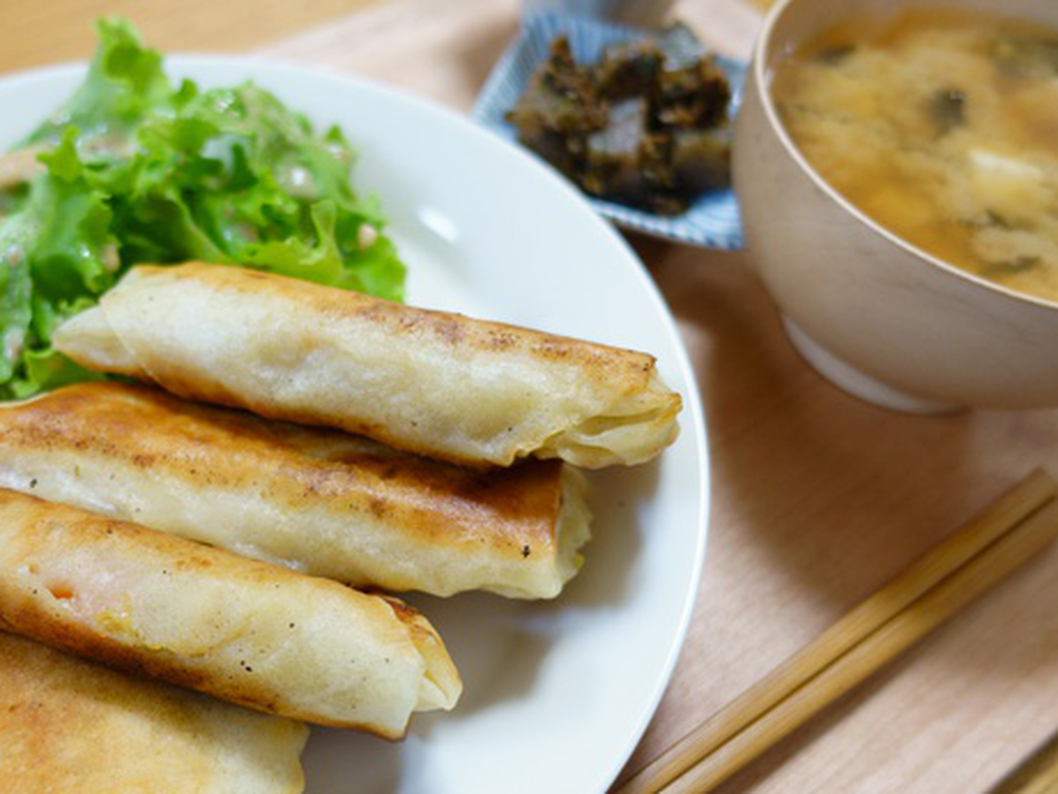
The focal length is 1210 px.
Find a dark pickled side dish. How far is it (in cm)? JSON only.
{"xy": [633, 120], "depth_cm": 28.2}
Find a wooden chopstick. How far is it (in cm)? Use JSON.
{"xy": [819, 650], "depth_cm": 21.4}
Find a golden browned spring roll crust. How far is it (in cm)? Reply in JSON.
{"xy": [125, 594], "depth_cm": 19.6}
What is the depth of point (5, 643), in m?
0.205
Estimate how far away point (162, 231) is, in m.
0.264
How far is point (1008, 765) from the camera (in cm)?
21.1
